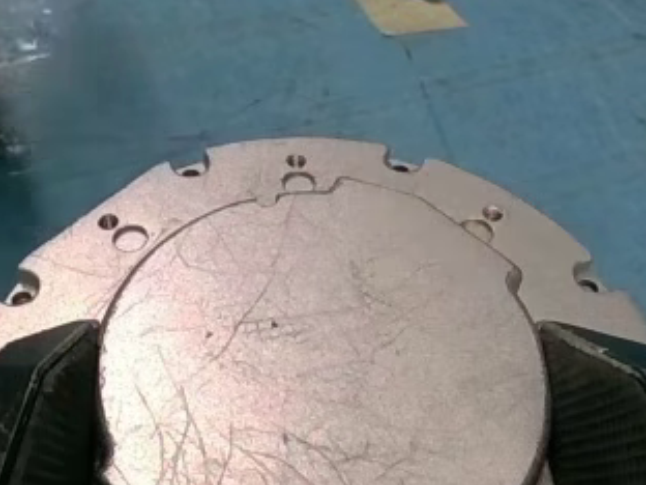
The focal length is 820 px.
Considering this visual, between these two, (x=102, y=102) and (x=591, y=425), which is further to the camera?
(x=102, y=102)

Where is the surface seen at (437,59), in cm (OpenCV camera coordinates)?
(2.8, -4.6, 21.2)

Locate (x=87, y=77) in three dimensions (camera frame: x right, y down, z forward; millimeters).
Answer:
(-57, -40, 196)

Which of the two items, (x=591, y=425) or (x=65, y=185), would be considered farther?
(x=65, y=185)

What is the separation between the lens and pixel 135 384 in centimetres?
9.3

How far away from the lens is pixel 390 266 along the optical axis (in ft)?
0.35

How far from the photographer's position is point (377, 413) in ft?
0.31

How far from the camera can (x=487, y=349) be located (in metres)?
0.10

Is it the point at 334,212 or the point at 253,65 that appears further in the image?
the point at 253,65

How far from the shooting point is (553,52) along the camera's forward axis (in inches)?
8.59

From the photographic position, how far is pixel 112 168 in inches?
7.00

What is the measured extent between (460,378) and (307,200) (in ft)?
0.11

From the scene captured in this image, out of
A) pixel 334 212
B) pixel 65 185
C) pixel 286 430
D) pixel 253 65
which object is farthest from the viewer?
pixel 253 65

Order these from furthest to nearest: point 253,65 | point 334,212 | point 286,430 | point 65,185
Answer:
1. point 253,65
2. point 65,185
3. point 334,212
4. point 286,430

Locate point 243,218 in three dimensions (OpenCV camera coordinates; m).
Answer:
(-0.011, -0.003, 0.112)

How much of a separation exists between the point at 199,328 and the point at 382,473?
1.09 inches

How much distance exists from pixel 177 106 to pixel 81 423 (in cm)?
11.7

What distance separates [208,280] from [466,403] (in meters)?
0.04

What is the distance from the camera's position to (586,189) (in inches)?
7.36

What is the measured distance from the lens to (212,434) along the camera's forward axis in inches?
3.55

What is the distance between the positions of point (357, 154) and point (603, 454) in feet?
0.19

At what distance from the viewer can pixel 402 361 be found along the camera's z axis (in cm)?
9.9
